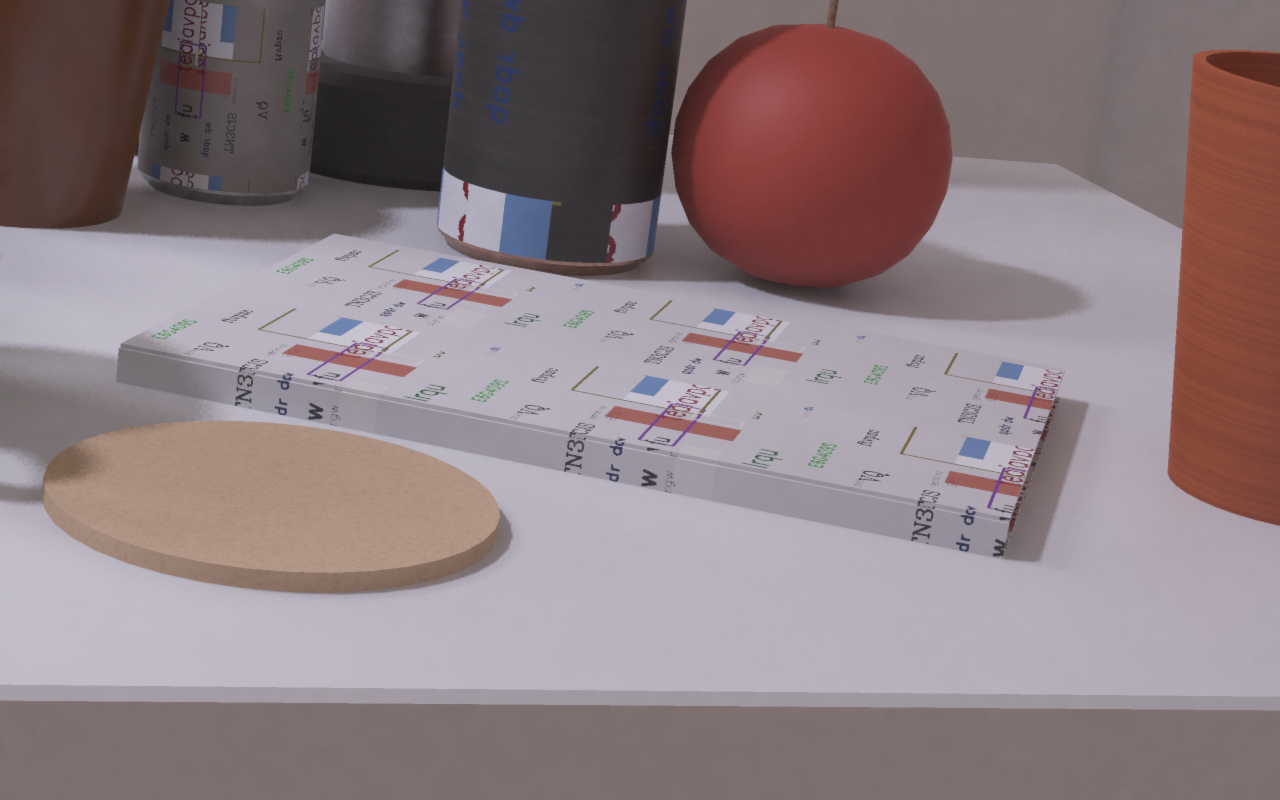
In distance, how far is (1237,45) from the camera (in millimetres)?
4479

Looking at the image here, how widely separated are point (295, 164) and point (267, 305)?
15.6 centimetres

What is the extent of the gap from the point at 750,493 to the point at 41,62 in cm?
26.1

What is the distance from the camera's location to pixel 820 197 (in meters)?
0.743

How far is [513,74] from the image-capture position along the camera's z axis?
74.2cm

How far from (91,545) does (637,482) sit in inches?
5.20

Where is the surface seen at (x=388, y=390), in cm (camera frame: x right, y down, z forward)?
(-5.7, -0.2, 59.1)

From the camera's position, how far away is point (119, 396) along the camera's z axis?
591 millimetres

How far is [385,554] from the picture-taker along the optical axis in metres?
0.503

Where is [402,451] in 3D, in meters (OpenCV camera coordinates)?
(-0.052, 0.011, 0.566)

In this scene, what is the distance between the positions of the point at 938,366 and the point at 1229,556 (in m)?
0.117

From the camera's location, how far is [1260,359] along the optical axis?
60.0 cm

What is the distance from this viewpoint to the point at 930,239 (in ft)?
2.877

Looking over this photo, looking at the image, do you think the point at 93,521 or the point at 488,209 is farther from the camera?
the point at 488,209

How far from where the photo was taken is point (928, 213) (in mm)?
765

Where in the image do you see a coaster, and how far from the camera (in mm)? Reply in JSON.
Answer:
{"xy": [270, 506], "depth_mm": 521}

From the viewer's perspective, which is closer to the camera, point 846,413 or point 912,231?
point 846,413

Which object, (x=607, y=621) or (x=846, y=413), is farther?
(x=846, y=413)
